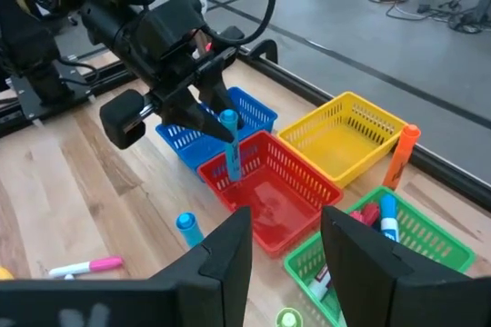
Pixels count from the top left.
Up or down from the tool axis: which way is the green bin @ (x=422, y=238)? Move the gripper down.
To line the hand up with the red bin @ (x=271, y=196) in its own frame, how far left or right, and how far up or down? Shift 0.7 centimeters right and 12.9 centimeters down.
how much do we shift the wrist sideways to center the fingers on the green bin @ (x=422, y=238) Looks like 16.7 centimeters right.
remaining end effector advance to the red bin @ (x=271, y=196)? Approx. 27.2 centimeters.
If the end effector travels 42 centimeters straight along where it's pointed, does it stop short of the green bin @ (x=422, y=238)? No
